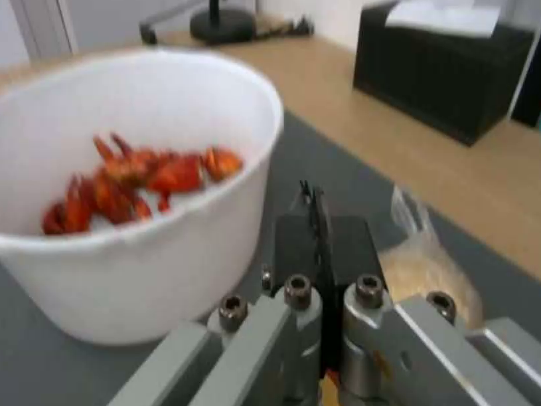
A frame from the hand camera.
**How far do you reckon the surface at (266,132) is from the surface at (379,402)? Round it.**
20 cm

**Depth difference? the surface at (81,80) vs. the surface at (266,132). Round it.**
4 cm

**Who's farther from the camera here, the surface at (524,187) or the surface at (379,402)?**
the surface at (524,187)

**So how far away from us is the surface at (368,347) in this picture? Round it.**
8 cm

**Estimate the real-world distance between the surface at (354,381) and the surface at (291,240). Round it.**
4 cm

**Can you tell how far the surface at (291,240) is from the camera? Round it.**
11 cm

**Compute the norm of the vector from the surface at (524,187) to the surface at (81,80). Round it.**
47 cm

